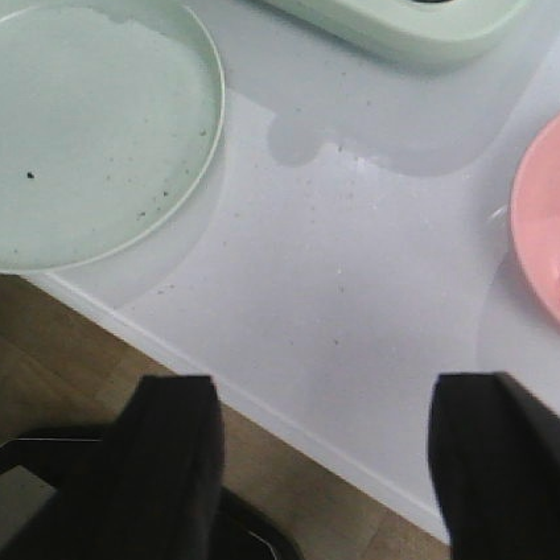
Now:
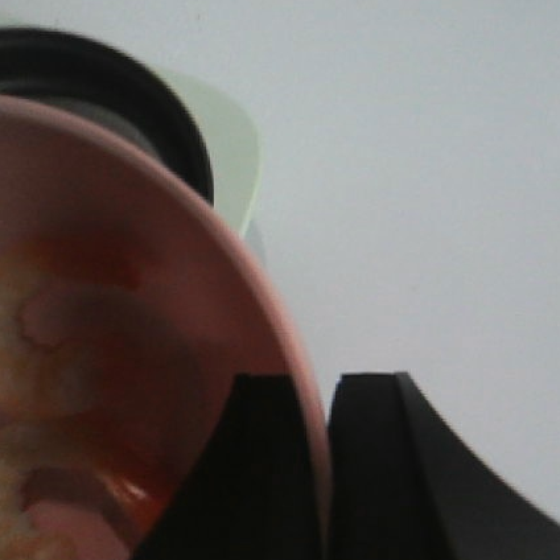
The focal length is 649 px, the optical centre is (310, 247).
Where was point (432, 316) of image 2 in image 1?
out of view
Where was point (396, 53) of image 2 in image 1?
out of view
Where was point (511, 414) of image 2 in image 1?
out of view
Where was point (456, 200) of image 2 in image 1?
out of view
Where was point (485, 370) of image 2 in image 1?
out of view
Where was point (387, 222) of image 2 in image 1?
out of view
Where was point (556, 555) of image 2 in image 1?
on the gripper
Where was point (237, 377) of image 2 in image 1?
on the gripper
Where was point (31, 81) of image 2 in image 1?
out of view
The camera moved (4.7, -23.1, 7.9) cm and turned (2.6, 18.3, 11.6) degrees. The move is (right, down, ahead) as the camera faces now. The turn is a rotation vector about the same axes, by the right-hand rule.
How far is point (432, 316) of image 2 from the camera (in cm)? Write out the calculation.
In image 1: out of view, so can't triangulate
Depth by eye ~ 37.7 cm
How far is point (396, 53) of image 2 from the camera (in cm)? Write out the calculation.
In image 1: out of view, so can't triangulate
Depth by eye ~ 44.7 cm
